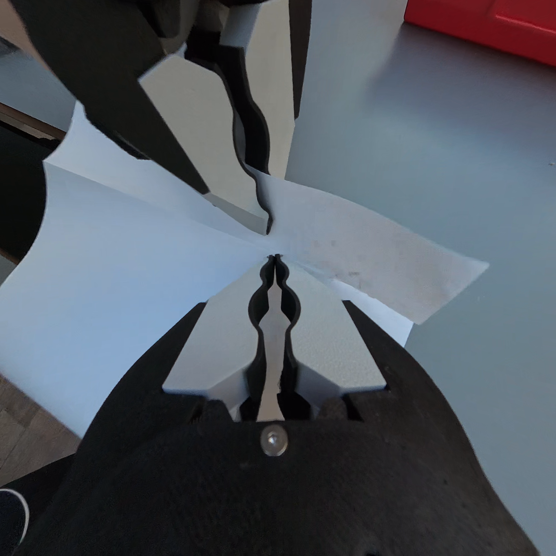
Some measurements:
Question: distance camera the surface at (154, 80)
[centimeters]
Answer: approximately 6.5 centimeters

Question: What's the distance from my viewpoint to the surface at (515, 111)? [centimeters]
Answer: approximately 16.3 centimeters

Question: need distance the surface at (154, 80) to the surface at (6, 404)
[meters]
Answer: approximately 1.706 meters

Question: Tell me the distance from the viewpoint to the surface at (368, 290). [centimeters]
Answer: approximately 14.4 centimeters

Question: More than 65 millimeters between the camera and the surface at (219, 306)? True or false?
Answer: true

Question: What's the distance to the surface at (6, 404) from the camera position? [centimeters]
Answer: approximately 107.4 centimeters

